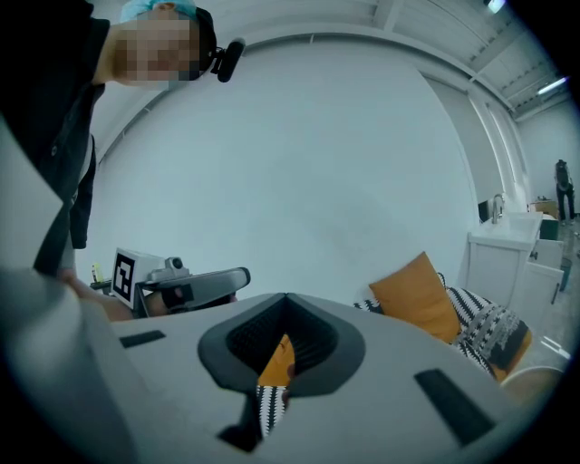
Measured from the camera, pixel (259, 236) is 27.9 inches away.
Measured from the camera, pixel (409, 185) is 23.9 inches away.
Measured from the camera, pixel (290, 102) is 26.4 inches away.
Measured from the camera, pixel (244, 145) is 27.9 inches away.
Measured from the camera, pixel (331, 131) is 25.6 inches away.
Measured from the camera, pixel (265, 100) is 27.0 inches away.
